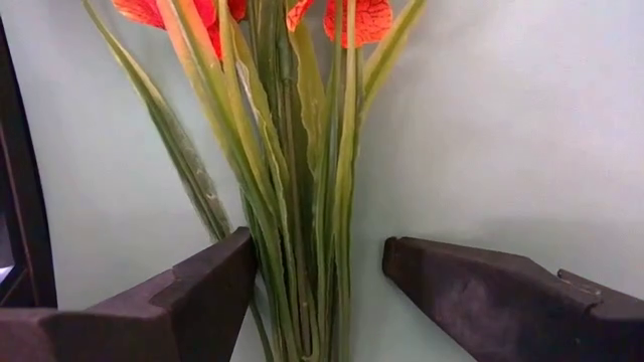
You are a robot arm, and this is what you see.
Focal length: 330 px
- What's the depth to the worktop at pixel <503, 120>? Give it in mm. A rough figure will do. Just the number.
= 92
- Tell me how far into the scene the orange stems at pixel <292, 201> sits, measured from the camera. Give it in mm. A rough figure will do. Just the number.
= 95
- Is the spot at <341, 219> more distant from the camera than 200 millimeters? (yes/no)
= no
